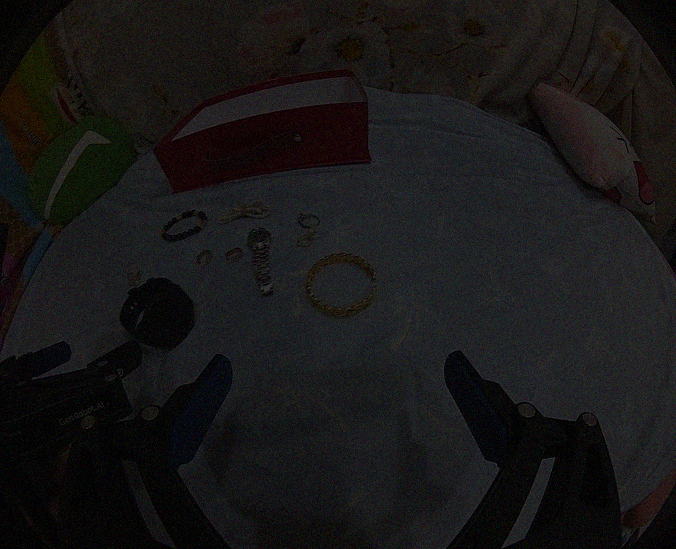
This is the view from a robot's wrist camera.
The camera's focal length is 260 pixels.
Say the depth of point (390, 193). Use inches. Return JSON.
{"answer_in": 11.7}
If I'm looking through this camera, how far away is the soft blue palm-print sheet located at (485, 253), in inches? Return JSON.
{"answer_in": 9.0}
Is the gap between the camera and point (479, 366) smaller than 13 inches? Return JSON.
{"answer": true}
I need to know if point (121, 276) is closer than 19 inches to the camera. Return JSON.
{"answer": true}
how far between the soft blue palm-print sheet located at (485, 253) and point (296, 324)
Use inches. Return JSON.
{"answer_in": 7.4}
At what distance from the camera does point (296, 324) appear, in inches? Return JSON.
{"answer_in": 7.6}
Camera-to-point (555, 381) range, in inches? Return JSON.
{"answer_in": 5.6}
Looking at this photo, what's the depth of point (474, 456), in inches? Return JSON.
{"answer_in": 4.8}
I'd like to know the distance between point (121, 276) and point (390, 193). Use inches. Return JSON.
{"answer_in": 13.7}
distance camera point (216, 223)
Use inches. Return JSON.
{"answer_in": 11.1}
